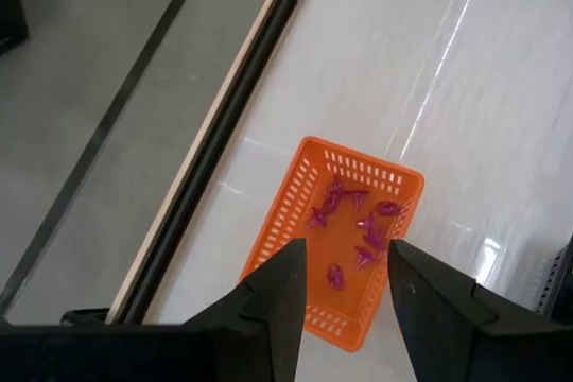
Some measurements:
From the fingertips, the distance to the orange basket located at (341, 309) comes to 23 cm.
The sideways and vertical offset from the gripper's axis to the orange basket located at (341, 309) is 1 cm right and 15 cm down.
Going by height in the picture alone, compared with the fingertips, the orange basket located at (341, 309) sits lower.
